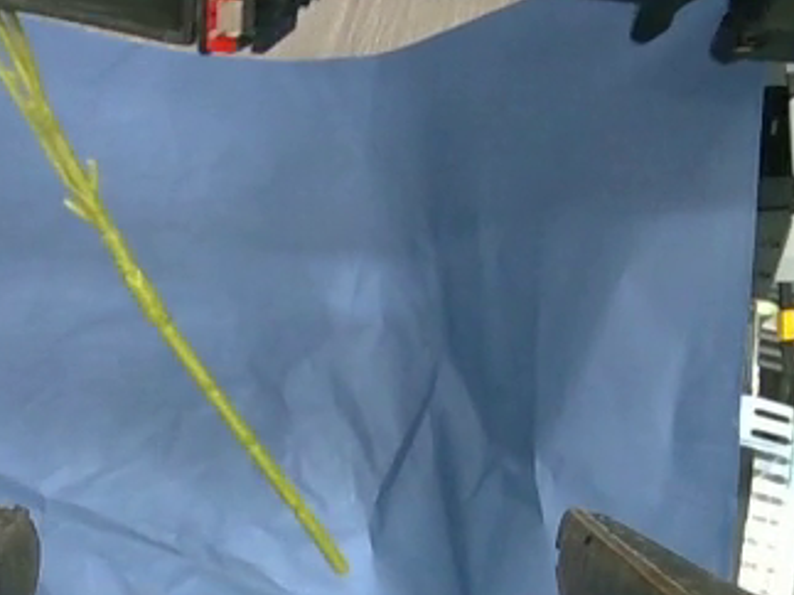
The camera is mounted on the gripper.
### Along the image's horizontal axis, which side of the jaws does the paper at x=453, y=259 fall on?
right

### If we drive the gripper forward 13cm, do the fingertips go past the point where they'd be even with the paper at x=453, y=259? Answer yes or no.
no

